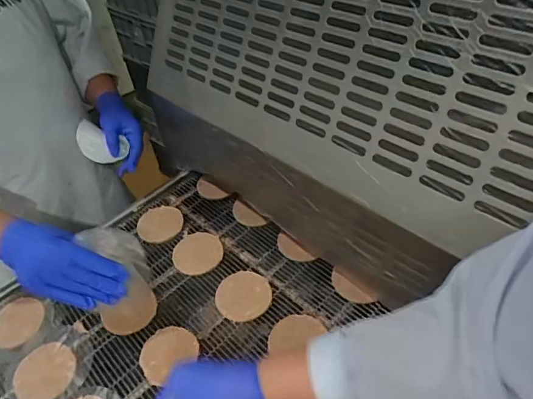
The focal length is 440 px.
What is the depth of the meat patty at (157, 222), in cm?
80.5
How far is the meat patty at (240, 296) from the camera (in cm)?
67.0
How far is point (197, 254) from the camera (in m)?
0.736
